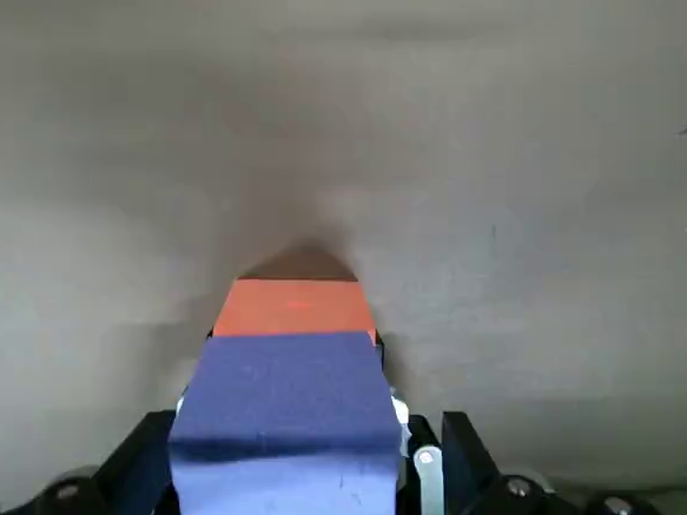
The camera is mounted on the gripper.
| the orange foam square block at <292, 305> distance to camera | 19.1 centimeters |
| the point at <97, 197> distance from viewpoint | 21.2 centimeters |
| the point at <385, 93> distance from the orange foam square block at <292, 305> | 10.5 centimeters |
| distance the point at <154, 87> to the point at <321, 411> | 16.2 centimeters |
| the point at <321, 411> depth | 12.0 centimeters |
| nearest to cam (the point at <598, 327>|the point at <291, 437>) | The point at <291, 437> |
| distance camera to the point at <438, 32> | 20.3 centimeters |
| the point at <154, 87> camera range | 20.1 centimeters |
